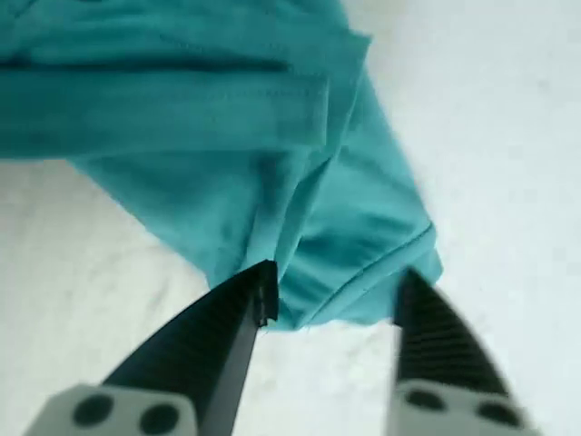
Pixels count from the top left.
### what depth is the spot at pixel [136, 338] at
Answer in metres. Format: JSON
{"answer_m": 0.185}

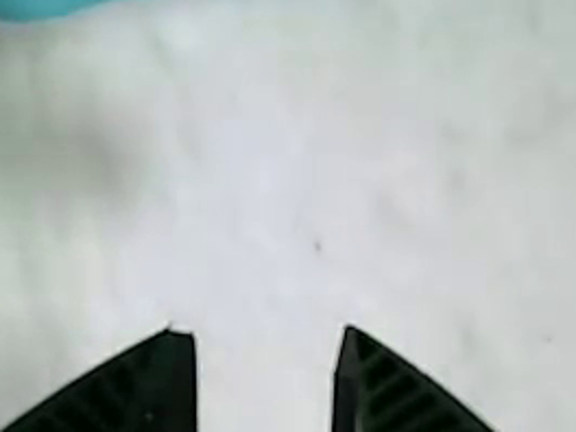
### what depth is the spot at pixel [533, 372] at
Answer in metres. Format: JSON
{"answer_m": 0.176}

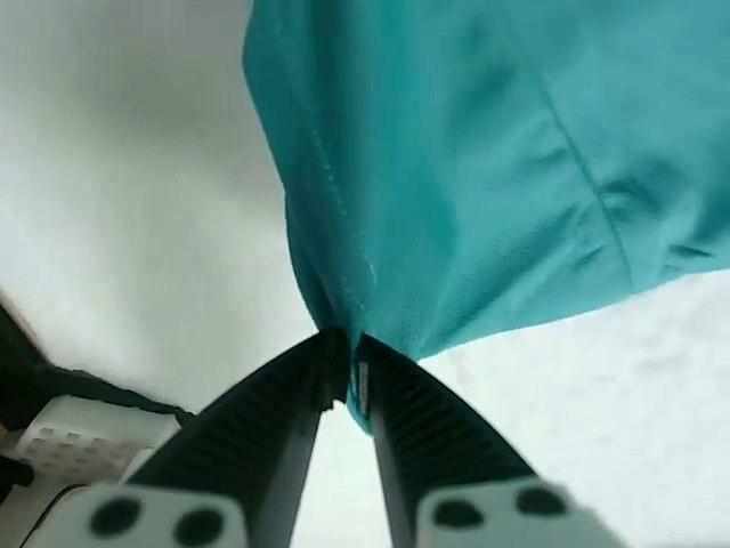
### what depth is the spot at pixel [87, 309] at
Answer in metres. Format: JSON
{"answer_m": 0.196}

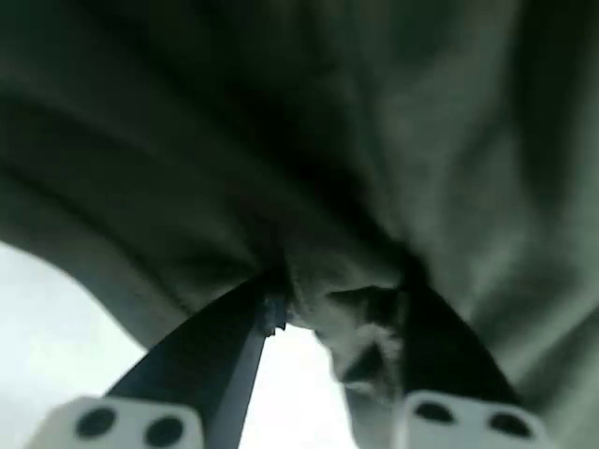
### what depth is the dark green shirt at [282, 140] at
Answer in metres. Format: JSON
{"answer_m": 0.113}

